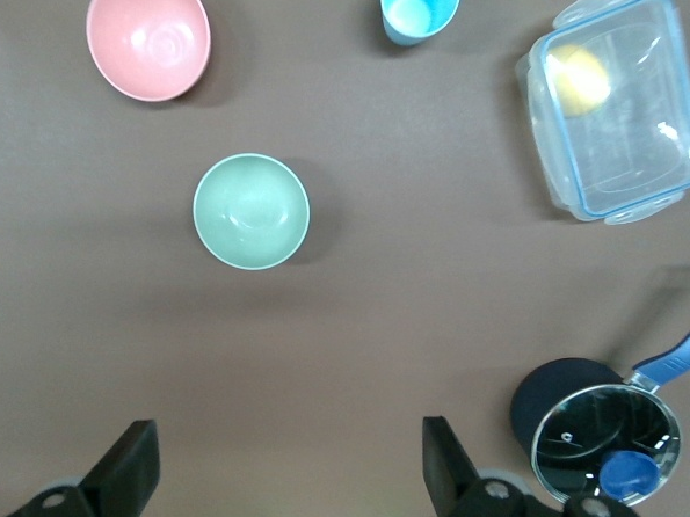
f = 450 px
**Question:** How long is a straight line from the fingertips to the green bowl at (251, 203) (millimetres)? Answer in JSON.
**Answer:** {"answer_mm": 426}

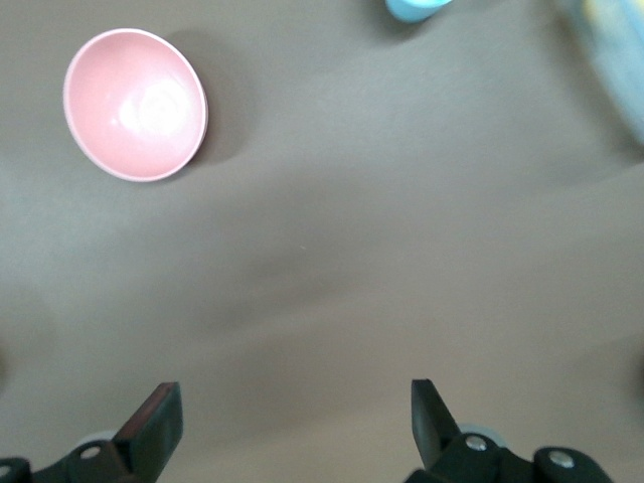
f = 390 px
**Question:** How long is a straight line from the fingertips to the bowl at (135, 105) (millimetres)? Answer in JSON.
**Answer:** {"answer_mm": 363}

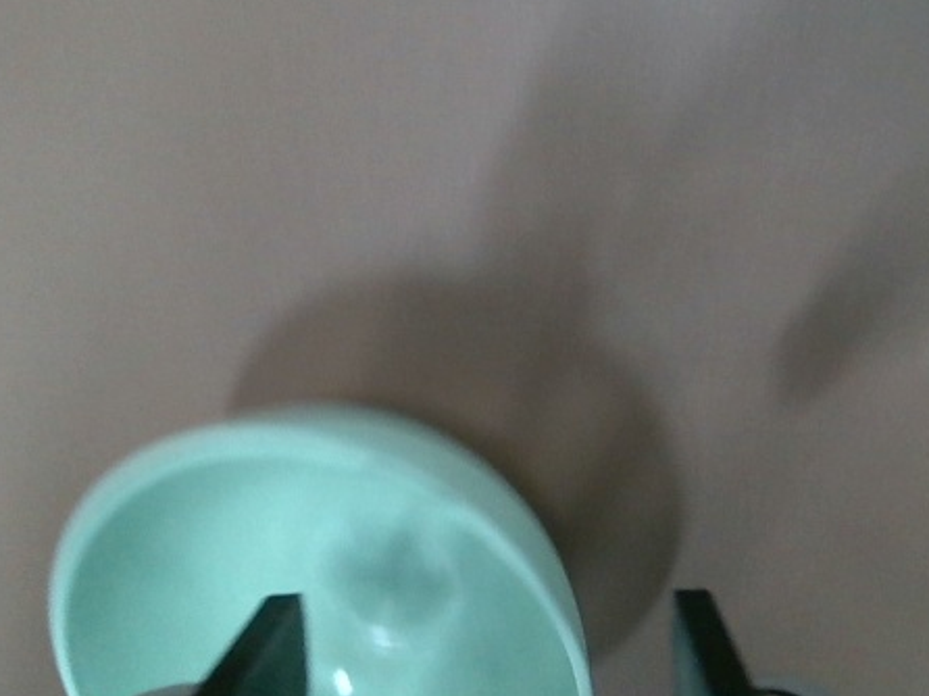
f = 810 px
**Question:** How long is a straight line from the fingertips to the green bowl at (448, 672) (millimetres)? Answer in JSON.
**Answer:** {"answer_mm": 77}

